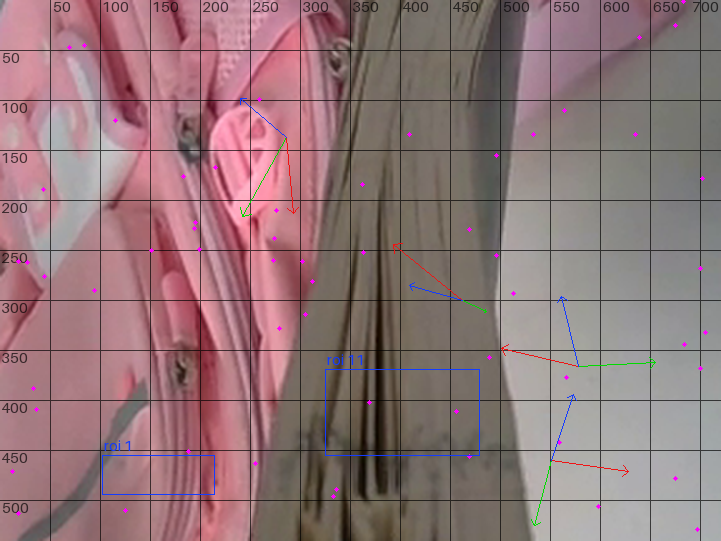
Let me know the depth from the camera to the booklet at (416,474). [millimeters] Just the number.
59
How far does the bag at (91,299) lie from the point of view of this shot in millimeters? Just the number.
394
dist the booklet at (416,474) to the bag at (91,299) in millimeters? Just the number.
352
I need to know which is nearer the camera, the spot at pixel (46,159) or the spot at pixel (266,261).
spot at pixel (266,261)
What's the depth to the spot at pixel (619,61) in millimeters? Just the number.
272
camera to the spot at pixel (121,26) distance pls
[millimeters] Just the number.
391
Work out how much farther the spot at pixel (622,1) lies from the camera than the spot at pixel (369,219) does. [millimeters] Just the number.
202
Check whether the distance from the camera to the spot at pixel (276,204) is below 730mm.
yes
